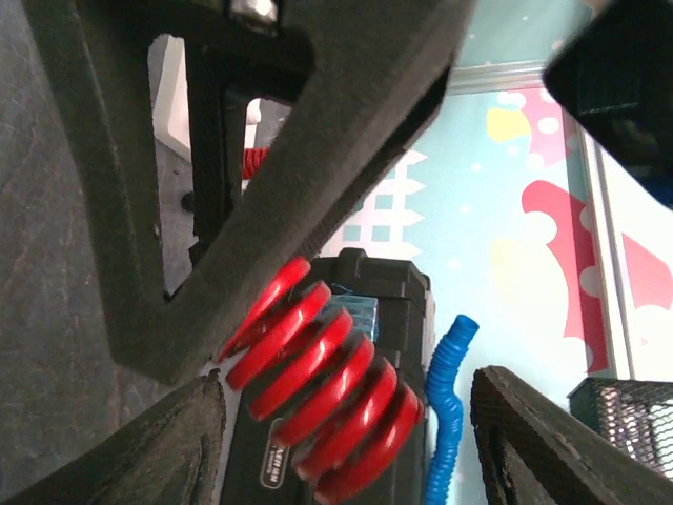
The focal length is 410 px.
* **distance, fingertips to the large spring @ (353, 423) (mm):** 23
